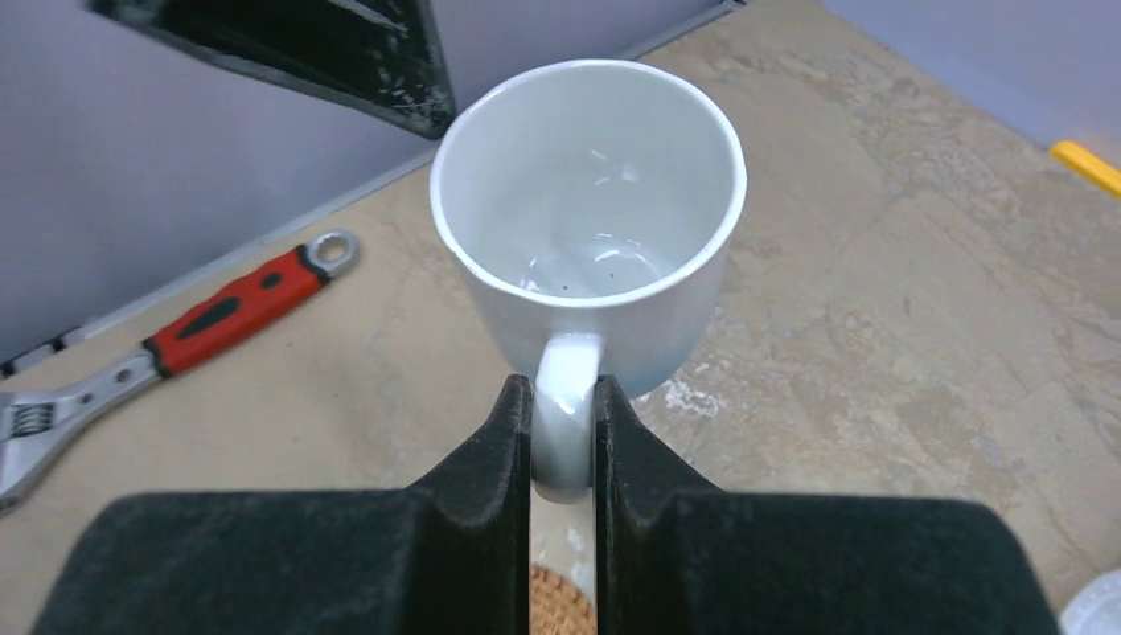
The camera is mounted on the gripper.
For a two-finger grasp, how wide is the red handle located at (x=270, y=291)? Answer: I'd say 3.3 cm.
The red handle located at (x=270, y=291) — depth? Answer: It's 34.5 cm away.
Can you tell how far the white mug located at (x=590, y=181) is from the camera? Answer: 19.9 cm, roughly.
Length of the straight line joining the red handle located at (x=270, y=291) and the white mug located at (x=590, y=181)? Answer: approx 24.0 cm
